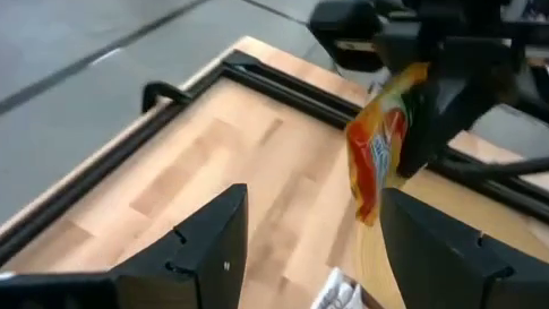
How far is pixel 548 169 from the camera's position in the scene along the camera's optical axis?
1.907 feet

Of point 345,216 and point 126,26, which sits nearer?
point 345,216

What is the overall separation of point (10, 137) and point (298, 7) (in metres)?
2.268

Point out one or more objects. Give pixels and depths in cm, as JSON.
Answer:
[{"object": "sachet", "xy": [378, 152], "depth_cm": 17.1}]

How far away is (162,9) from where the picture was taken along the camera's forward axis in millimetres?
2544

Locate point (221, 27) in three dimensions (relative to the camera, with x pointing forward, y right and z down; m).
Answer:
(2.534, -0.370, -0.886)

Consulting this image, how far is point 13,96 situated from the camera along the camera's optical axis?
1.728m

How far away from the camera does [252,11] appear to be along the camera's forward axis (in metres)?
2.798

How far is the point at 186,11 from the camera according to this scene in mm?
2614

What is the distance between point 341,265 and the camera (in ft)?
1.616

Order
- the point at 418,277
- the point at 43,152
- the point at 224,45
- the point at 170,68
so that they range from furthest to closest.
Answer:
the point at 224,45 → the point at 170,68 → the point at 43,152 → the point at 418,277

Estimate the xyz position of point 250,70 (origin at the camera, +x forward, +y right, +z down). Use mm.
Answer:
(741, -48, -170)

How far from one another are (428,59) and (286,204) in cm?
36.9

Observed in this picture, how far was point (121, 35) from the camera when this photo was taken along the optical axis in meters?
2.243

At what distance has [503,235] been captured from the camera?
598mm

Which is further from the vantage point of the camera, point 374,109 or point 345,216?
point 345,216

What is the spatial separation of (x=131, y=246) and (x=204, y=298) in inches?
16.71

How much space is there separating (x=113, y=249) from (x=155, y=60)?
1879 millimetres
